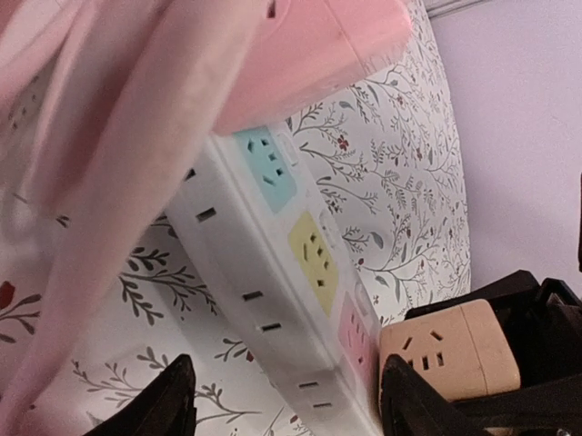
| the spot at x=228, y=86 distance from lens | 8cm. |
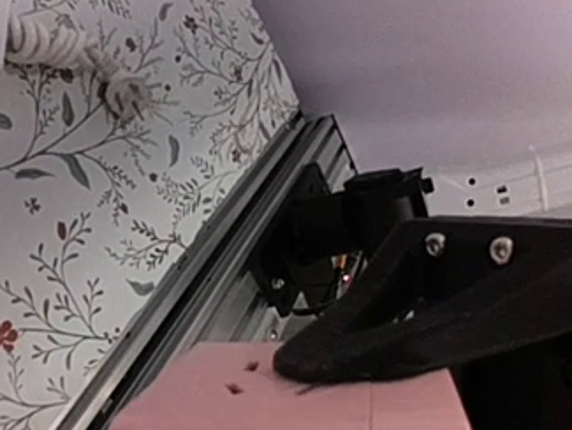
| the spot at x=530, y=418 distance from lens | 14cm. |
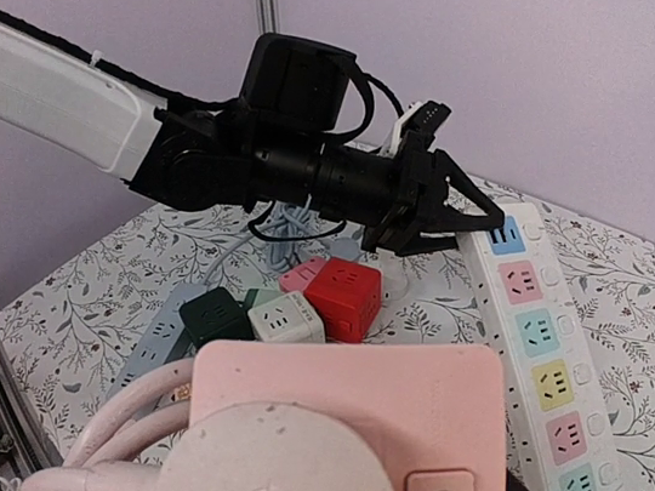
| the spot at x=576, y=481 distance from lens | 22cm. |
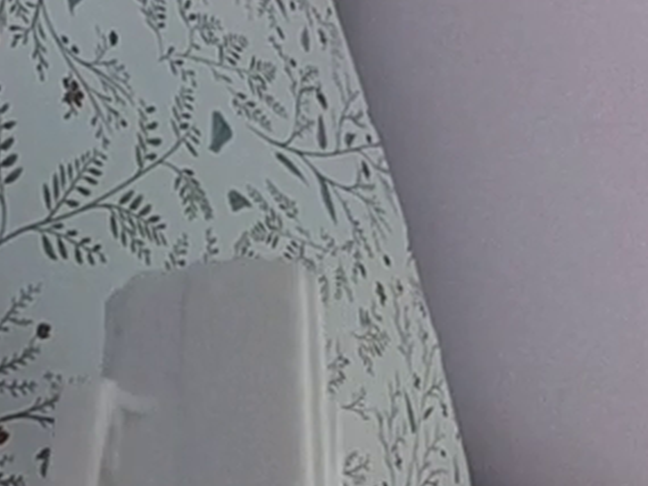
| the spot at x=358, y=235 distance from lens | 56cm. |
